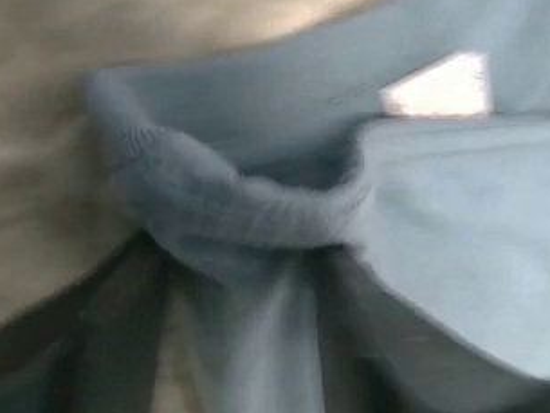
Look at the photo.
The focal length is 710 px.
The camera is separated from the point at 390,143 by 6.6 in.
Straight-line distance, the point at 103,146 to the point at 485,184: 4.0 in.
The camera is separated from the point at 485,184 by 7.4 in.
The point at 168,87 and the point at 374,181 differ in depth, and the closer of them is the point at 168,87.
